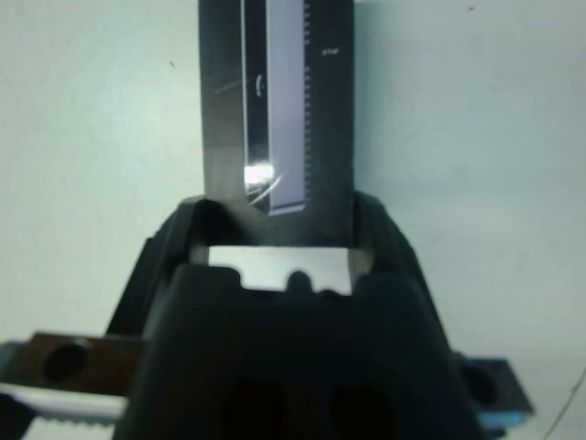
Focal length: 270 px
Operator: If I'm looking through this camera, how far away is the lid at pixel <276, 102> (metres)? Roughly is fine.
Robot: 0.10 m
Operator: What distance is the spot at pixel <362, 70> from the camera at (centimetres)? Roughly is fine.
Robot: 14 cm
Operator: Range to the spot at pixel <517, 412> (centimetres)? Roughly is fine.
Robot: 5 cm
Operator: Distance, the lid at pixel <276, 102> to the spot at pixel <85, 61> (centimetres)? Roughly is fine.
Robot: 14 cm
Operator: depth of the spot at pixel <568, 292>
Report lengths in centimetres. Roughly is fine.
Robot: 14 cm
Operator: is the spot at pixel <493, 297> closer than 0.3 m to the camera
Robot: Yes
